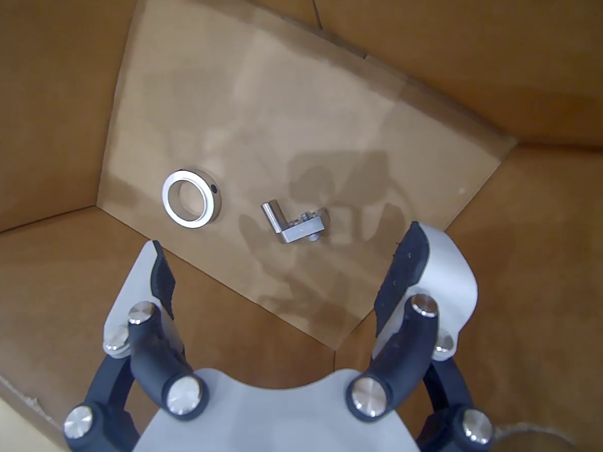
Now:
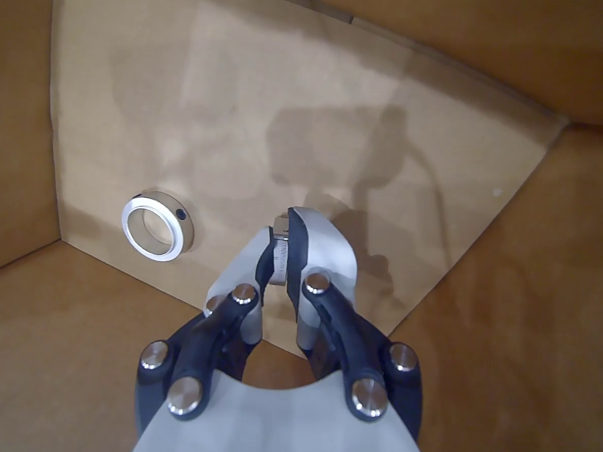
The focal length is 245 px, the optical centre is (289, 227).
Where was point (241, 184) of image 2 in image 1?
[267, 169]
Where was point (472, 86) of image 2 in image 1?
[446, 111]
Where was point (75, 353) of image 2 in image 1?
[107, 294]
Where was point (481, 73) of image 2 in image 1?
[453, 102]
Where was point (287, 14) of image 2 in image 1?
[320, 46]
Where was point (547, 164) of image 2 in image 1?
[498, 171]
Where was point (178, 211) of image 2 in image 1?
[212, 186]
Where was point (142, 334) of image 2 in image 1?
hidden
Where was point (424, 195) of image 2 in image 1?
[408, 188]
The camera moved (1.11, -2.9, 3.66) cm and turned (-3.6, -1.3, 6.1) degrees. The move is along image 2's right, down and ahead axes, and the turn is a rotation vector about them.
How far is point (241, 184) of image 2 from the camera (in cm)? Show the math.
In image 1: (267, 169)
Lens distortion: small
With the camera's turn undone = (267, 169) rotated by (3.6, 1.3, -6.1) degrees = (265, 155)
Disparity in y = 155 - 184 = -29 px
Pixels from centre = 155 - 227 = -72 px
Depth = (focal length × move down - pixels from centre × move ahead) / disparity = (245 × (-2.9) - (-72) × 3.66) / (-29) = (-710.5 - (-263.52)) / (-29) = -446.98 / (-29) = 15.4 cm
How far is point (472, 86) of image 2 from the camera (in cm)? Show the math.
In image 1: (446, 111)
Lens distortion: too large to triangulate
Depth ≈ 10.1 cm
